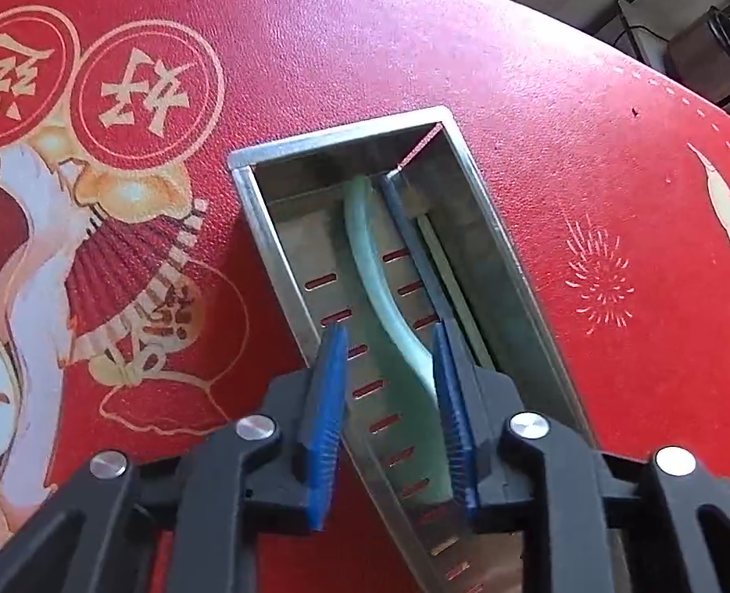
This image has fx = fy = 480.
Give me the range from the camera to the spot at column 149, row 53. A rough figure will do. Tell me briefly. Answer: The camera sees the spot at column 149, row 53 at a depth of 190 millimeters.
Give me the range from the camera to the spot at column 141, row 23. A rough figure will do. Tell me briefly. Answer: The camera sees the spot at column 141, row 23 at a depth of 190 millimeters.
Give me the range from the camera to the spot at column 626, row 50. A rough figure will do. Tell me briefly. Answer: The camera sees the spot at column 626, row 50 at a depth of 1019 millimeters.
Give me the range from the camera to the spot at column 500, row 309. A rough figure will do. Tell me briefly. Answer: The camera sees the spot at column 500, row 309 at a depth of 202 millimeters.
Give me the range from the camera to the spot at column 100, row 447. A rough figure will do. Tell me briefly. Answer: The camera sees the spot at column 100, row 447 at a depth of 155 millimeters.
